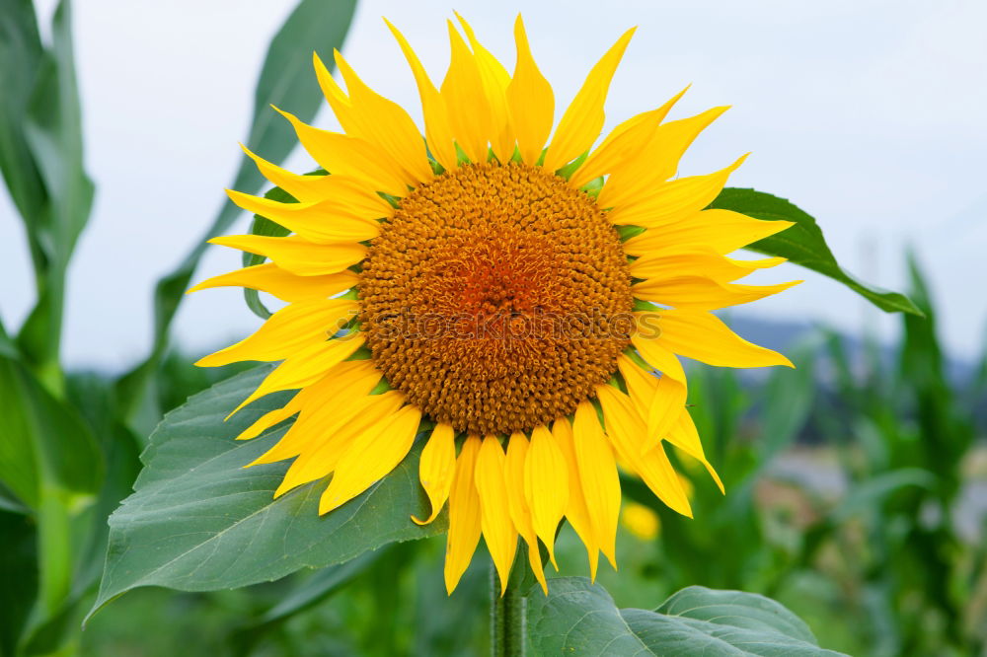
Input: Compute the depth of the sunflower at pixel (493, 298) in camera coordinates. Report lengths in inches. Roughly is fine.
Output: about 19 in
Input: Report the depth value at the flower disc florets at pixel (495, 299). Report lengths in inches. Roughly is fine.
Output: about 19 in
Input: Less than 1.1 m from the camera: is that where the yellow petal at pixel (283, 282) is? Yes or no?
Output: yes
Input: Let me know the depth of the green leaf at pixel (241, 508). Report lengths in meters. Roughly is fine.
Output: about 0.46 m
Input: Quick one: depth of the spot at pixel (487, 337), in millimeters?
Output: about 487 mm
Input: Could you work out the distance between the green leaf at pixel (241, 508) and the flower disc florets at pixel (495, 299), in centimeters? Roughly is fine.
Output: about 12 cm
